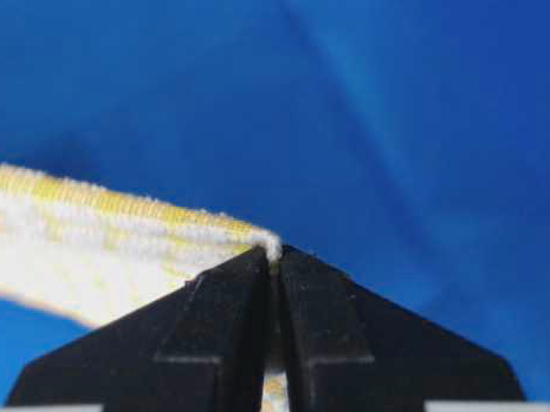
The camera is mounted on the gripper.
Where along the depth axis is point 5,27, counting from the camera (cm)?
Approx. 34.4 cm
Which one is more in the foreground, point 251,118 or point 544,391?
Point 544,391
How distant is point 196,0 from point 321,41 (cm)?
Approx. 5.8 cm
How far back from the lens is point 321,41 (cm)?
Approx. 33.1 cm
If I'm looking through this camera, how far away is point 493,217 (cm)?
Approx. 30.2 cm
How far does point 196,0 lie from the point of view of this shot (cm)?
Approx. 34.1 cm
